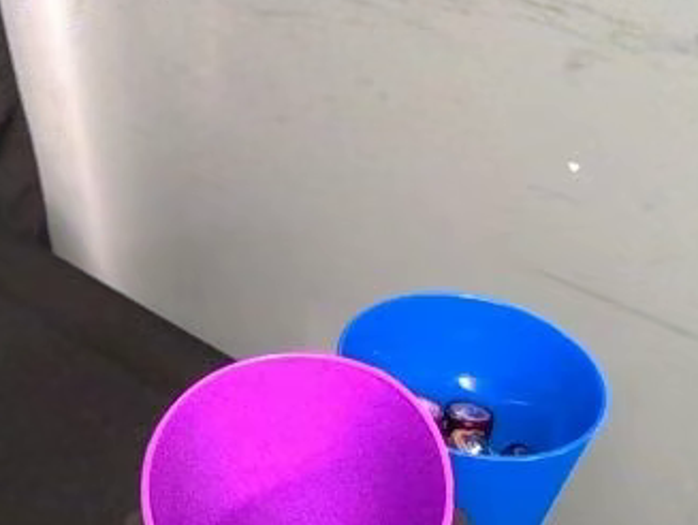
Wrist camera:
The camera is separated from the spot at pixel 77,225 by 1039 millimetres.
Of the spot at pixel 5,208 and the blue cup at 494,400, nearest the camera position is the blue cup at 494,400.
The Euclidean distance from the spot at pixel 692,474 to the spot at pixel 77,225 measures 738 millimetres.
